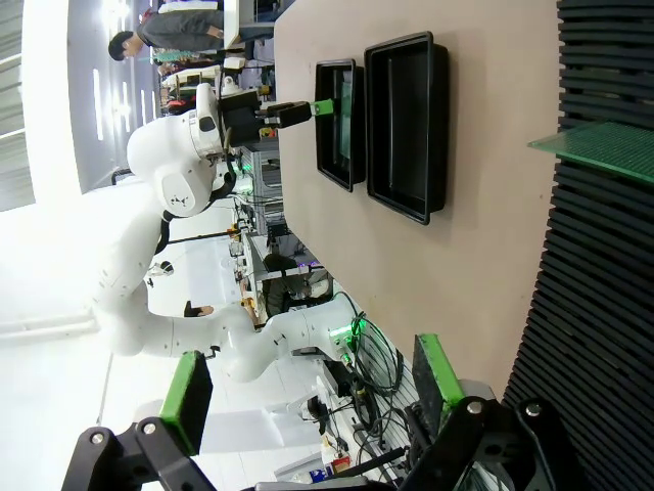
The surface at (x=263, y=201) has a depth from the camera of 2.52 m.
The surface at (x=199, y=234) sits 2.80 m from the camera.
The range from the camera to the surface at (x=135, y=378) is 3.27 m.
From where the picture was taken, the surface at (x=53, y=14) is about 2.57 m away.
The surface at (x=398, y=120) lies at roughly 0.42 m from the camera.
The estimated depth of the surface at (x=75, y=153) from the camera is 3.28 m.
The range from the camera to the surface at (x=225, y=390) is 3.12 m.
